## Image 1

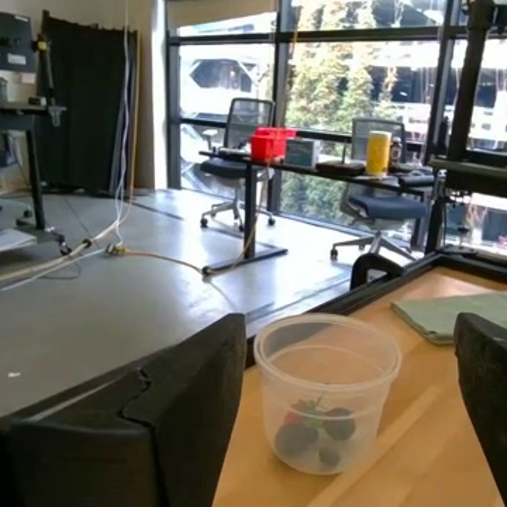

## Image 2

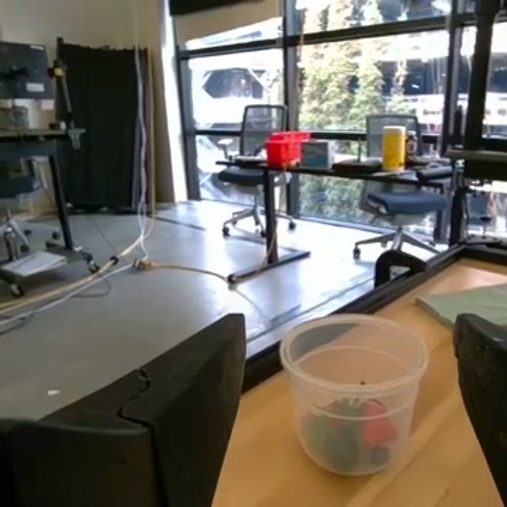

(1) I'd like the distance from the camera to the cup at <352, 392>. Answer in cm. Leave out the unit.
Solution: 28.7
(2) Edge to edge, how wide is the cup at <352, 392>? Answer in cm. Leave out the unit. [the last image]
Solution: 8.7
